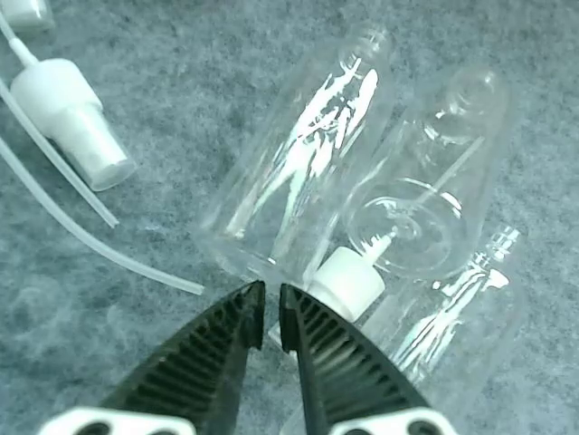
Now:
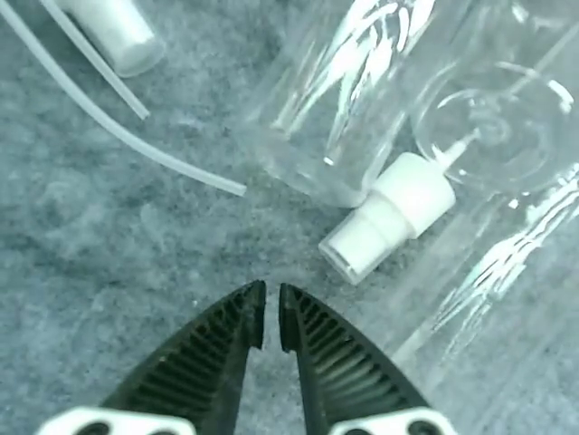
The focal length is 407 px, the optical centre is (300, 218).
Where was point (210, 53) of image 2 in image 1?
[174, 169]
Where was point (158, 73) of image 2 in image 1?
[128, 186]
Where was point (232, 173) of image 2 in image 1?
[191, 272]
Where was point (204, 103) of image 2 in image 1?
[168, 211]
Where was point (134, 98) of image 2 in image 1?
[105, 209]
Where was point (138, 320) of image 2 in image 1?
hidden
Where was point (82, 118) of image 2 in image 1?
[56, 228]
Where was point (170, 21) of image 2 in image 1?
[140, 143]
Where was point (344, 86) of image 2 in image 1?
[289, 194]
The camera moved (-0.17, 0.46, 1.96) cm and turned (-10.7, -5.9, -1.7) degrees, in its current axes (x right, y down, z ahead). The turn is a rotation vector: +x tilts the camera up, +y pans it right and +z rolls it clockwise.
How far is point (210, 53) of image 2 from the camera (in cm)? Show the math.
Match in image 1: (174, 169)
Lens distortion: small
Corrected for the turn = (174, 169) rotated by (10.7, 5.9, 1.7) degrees = (217, 88)
Parallax in y = 88 - 53 = 35 px
Pixels from centre = 88 - 218 = -130 px
Depth = (focal length * move down - pixels from centre * move ahead) / parallax = (407 * 0.46 - (-130) * 1.96) / 35 = (187.22 - (-254.8)) / 35 = 442.02 / 35 = 12.6 cm
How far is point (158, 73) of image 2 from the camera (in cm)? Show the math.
Match in image 1: (128, 186)
Lens distortion: small
Corrected for the turn = (128, 186) rotated by (10.7, 5.9, 1.7) degrees = (173, 106)
Parallax in y = 106 - 73 = 33 px
Pixels from centre = 106 - 218 = -112 px
Depth = (focal length * move down - pixels from centre * move ahead) / parallax = (407 * 0.46 - (-112) * 1.96) / 33 = (187.22 - (-219.52)) / 33 = 406.74 / 33 = 12.3 cm
